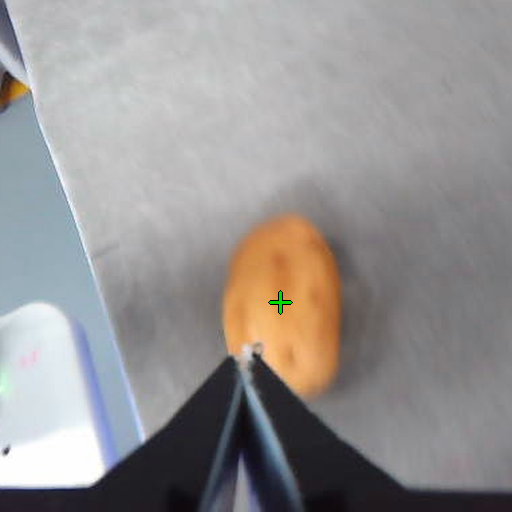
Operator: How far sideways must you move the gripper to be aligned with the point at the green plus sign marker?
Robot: 0.017 meters right.
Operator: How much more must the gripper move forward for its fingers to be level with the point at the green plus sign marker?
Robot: About 0.158 meters.
